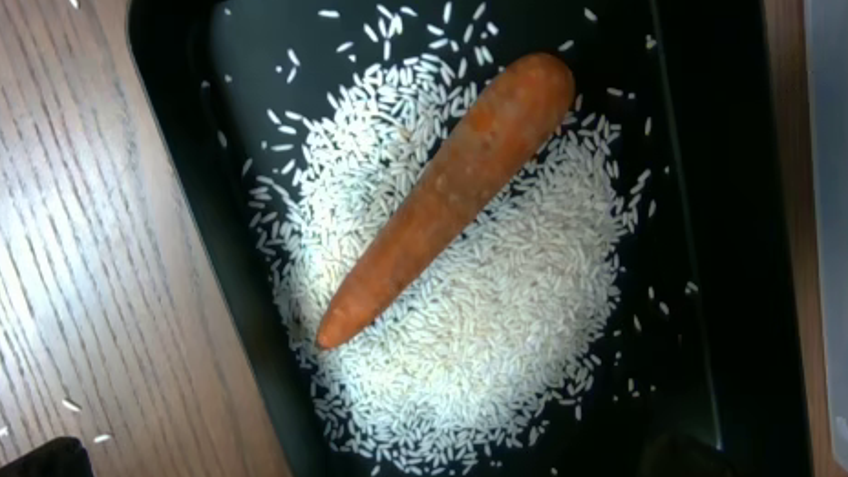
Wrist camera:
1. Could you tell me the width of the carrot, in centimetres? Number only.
2.3
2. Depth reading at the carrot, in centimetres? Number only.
19.3
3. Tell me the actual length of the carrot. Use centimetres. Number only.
12.9
